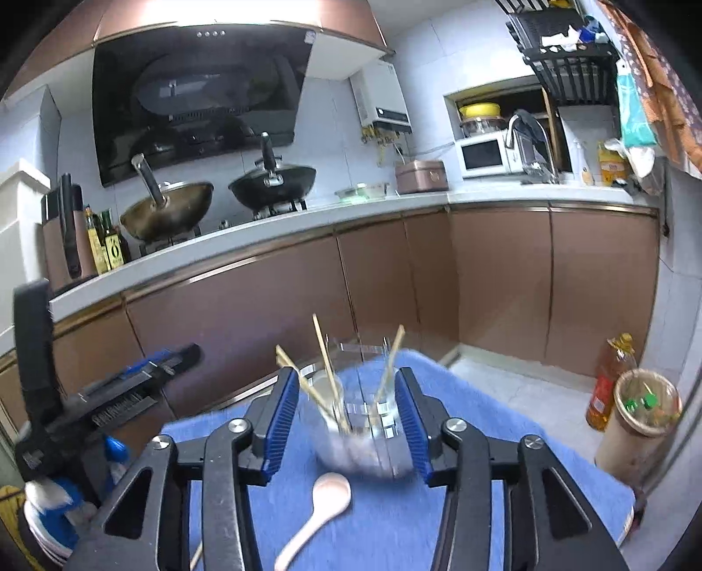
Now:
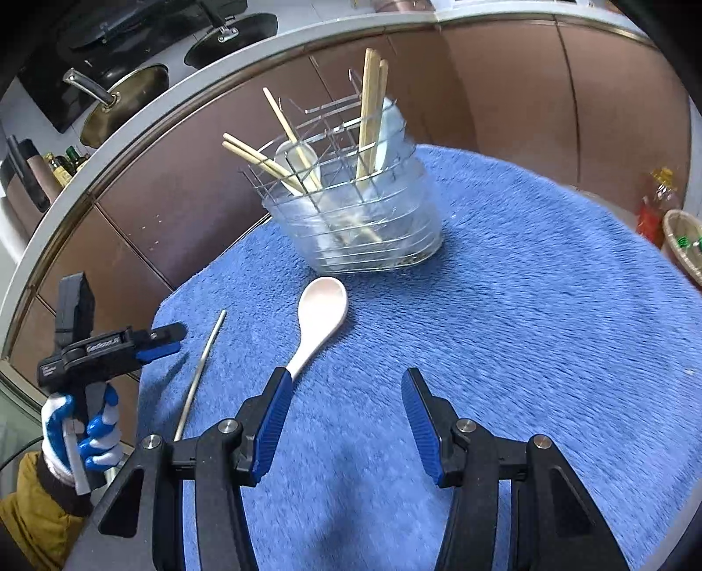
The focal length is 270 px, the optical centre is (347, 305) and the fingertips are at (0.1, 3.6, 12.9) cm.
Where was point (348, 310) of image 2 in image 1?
[350, 500]
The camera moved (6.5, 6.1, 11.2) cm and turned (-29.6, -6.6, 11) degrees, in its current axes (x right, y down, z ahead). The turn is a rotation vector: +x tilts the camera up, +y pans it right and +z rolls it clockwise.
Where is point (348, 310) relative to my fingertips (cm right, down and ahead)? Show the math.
Same point in image 1: (350, 500)
Lens distortion: too large to triangulate
Depth by eye ~ 22.7 cm
Right of the camera = (x - centre x) * depth / focal length = (348 - 347) * 22.7 / 270 = 0.1 cm
Down from the camera = (y - centre y) * depth / focal length = (310 - 305) * 22.7 / 270 = 0.4 cm
From the fingertips = (right, down, depth) - fingertips = (0.1, 0.4, 22.7) - (0.1, 3.6, 12.9) = (0.0, -3.2, 9.8) cm
Between the fingers? no
